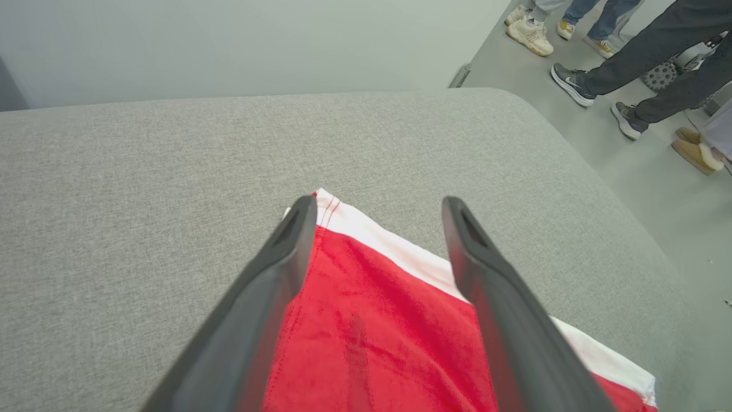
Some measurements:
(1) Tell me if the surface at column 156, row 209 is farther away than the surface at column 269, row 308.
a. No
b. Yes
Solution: b. Yes
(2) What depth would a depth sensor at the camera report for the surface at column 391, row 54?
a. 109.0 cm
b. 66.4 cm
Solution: b. 66.4 cm
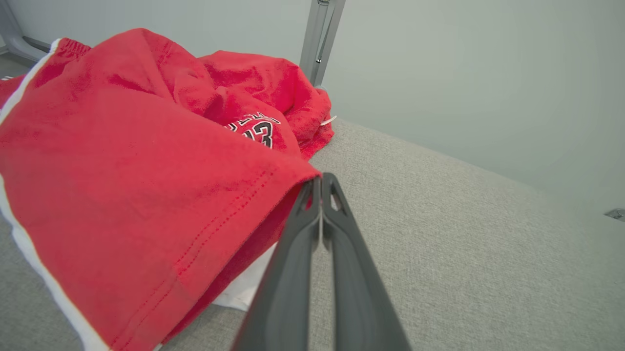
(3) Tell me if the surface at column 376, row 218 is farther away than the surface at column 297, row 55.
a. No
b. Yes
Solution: a. No
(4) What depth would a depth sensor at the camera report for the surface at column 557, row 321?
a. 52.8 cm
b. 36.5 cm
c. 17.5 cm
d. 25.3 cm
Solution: c. 17.5 cm
